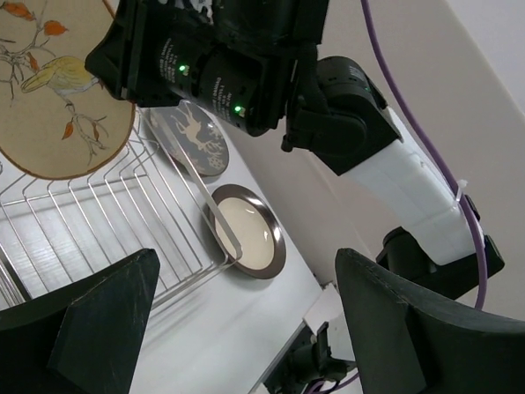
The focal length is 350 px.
**Question:** To separate the painted bird from the gripper, is it good advice to move the painted bird toward the camera image's left?
**Answer:** yes

**Question:** Measured horizontally, which side edge of the photo is a shorter distance from the tan plate at [49, 116]: right or left?
**Answer:** left

**Question:** Because of the painted bird, which side of the frame is the safe lane, left or right?
**Answer:** right

